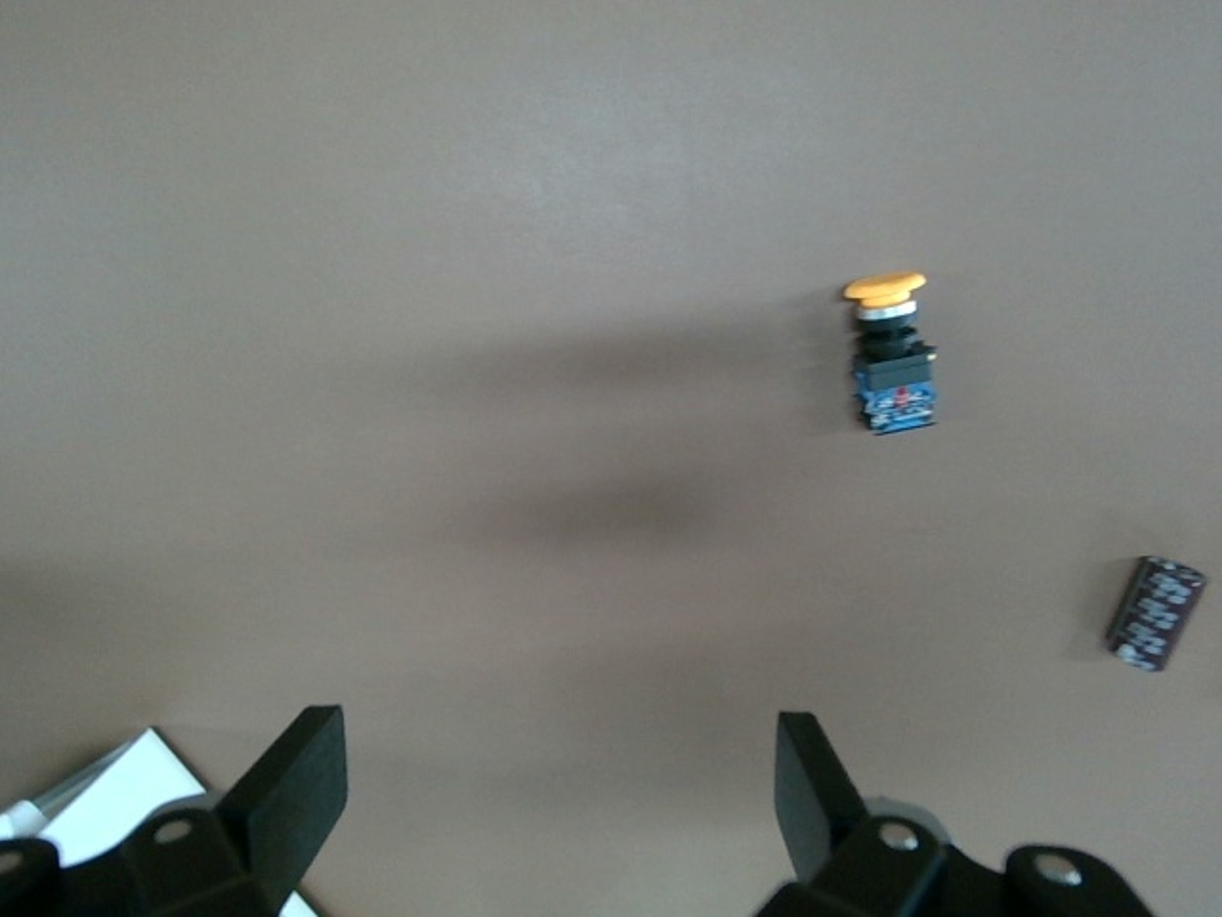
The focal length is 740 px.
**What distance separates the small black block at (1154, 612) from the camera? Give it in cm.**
The small black block at (1154, 612) lies at roughly 42.3 centimeters from the camera.

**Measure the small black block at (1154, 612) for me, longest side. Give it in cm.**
The longest measurement of the small black block at (1154, 612) is around 6.5 centimeters.

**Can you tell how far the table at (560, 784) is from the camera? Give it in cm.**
The distance from the camera to the table at (560, 784) is 49.4 centimeters.

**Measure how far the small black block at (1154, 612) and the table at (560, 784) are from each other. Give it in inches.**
The distance separating the small black block at (1154, 612) and the table at (560, 784) is roughly 14.9 inches.

